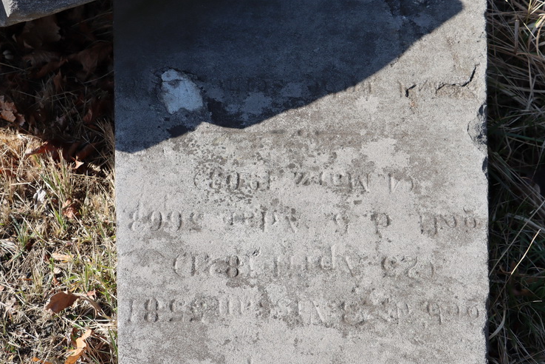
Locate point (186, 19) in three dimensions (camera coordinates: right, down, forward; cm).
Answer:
(-31, -59, 260)

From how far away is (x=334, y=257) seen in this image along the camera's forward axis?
229 cm

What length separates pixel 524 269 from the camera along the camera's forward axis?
9.14 ft

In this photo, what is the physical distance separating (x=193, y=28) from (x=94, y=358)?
123 cm

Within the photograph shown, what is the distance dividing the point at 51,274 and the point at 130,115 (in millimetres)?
718

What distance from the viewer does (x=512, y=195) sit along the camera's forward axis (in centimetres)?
290

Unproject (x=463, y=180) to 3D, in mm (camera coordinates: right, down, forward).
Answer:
(640, -4, 2398)

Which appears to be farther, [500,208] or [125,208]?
[500,208]

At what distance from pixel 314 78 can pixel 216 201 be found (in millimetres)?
581

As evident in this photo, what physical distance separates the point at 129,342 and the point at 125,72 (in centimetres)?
95

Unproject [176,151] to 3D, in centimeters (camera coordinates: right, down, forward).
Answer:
(-33, -10, 241)

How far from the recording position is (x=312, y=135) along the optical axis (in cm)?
245

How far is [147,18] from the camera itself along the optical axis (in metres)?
2.61

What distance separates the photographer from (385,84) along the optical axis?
2.53m

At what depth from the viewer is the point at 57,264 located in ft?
8.94

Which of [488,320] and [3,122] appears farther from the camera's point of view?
[3,122]

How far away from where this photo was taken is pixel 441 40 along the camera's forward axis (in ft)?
8.55

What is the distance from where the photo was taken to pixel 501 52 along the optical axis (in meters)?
3.10

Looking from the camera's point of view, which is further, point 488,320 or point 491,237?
point 491,237

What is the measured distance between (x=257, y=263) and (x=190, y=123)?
21.7 inches

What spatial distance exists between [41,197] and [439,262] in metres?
1.56
